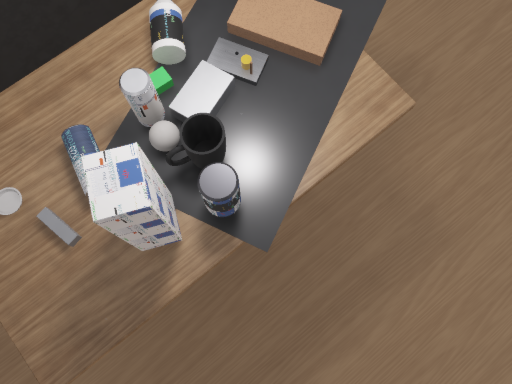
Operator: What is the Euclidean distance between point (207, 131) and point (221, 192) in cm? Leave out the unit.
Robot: 17.0
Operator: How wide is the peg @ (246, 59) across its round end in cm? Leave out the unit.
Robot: 2.1
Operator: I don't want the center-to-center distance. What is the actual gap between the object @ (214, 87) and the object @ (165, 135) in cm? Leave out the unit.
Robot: 2.1
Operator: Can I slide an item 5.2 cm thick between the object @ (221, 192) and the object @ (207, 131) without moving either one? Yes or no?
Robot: no
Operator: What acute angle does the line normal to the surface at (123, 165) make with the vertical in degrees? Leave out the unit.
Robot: 0
